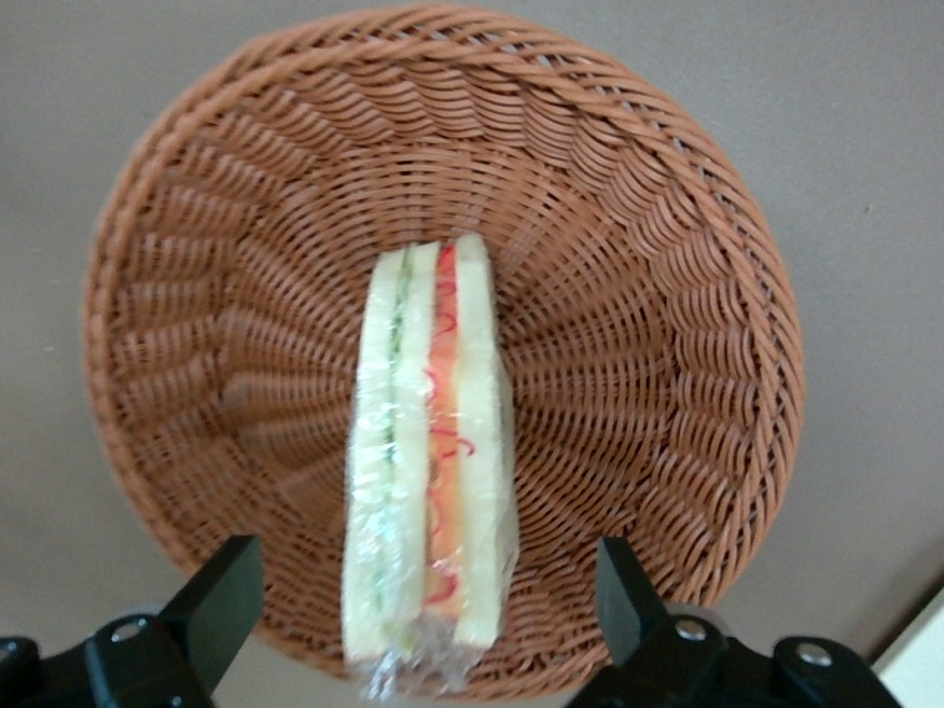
<question>Where in the image can you see the basket?</question>
<answer>(636, 251)</answer>
<question>What is the projected distance from the fingertips to the sandwich along the approach direction, in cm?</question>
<answer>approximately 3.0 cm</answer>
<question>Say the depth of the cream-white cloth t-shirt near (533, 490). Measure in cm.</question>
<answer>not in the image</answer>
